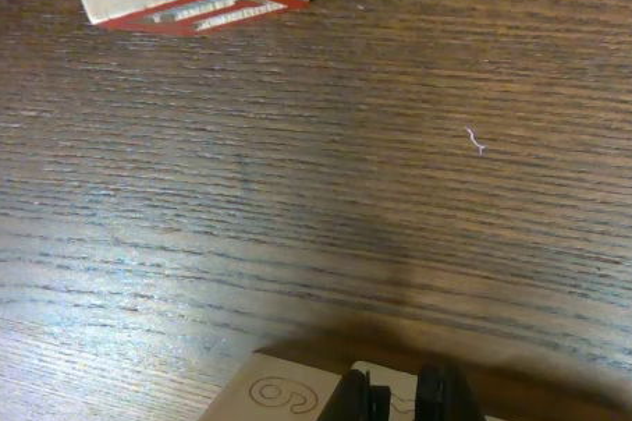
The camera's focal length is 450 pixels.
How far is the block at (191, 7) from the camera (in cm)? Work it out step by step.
True size: about 3.9 cm
Edges: (85, 7), (298, 7)
Apparent size = 298 - 85 = 213 px
Depth = focal length * true size / apparent size = 450 * 3.9 / 213 = 8.2 cm
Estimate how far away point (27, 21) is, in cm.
11.2
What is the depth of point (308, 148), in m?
0.108
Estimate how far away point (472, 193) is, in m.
0.104
